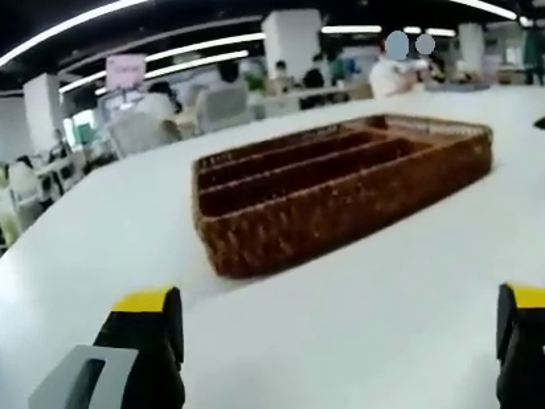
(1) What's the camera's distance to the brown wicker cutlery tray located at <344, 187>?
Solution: roughly 21.9 centimeters
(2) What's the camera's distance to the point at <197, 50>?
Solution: roughly 447.0 centimeters
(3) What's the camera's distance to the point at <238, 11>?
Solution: roughly 385.0 centimeters
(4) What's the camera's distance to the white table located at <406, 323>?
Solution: roughly 13.5 centimeters
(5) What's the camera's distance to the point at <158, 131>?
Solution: roughly 206.4 centimeters
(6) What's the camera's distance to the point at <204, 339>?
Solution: roughly 16.1 centimeters
